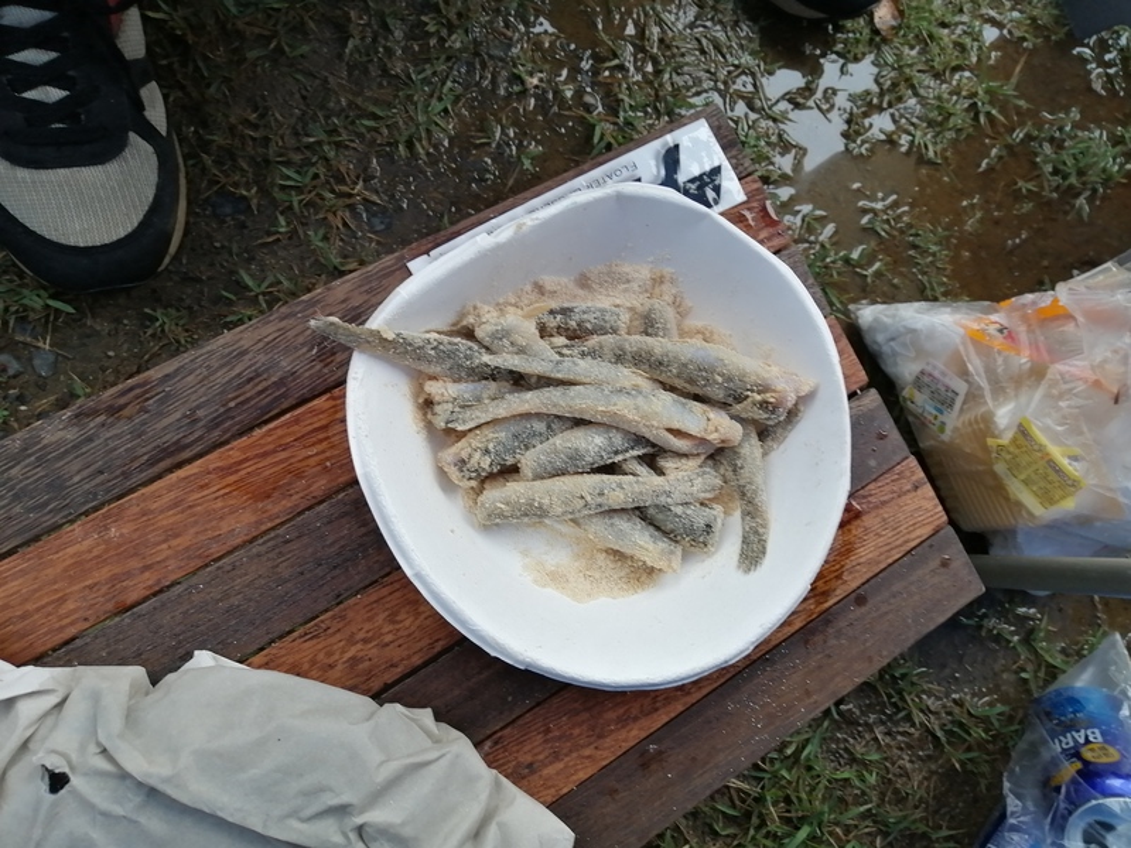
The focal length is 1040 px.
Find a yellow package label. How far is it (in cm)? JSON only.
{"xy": [1035, 468], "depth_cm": 45.6}
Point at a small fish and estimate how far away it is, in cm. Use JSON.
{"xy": [617, 411], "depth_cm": 37.5}
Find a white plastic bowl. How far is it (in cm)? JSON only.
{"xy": [499, 554], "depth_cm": 39.3}
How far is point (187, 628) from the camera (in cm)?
40.1
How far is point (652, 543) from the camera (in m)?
0.383
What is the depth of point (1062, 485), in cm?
44.8
